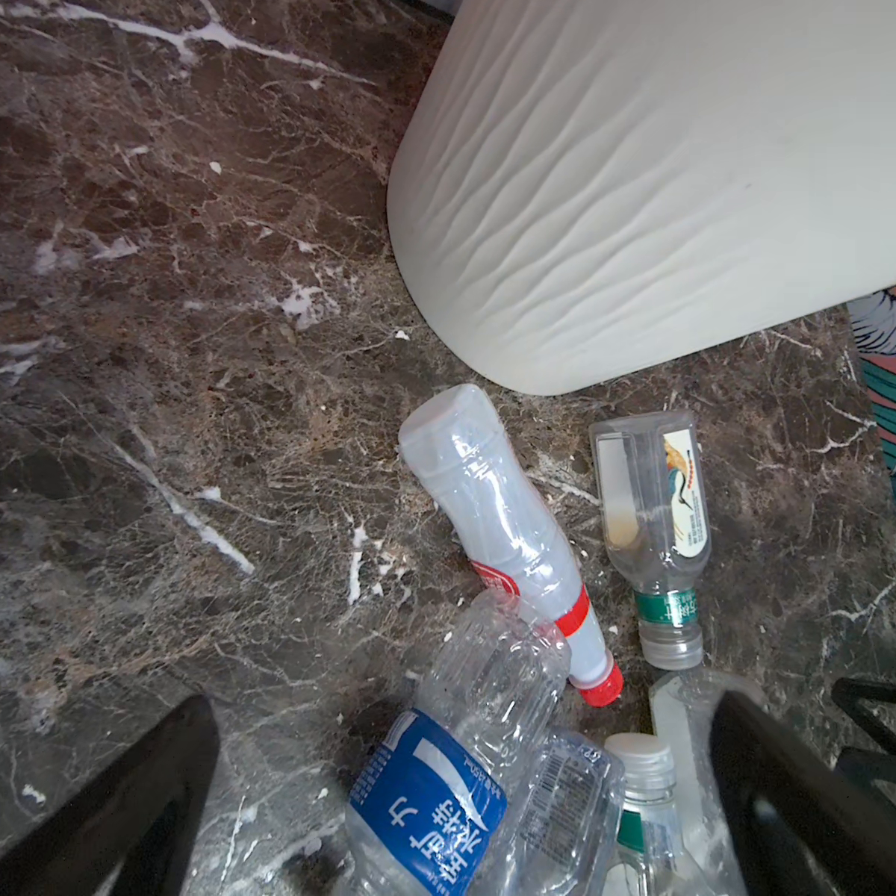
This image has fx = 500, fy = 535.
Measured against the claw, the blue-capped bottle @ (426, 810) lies left.
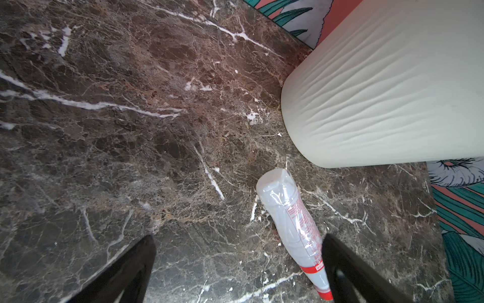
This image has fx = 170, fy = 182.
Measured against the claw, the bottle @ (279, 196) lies right.
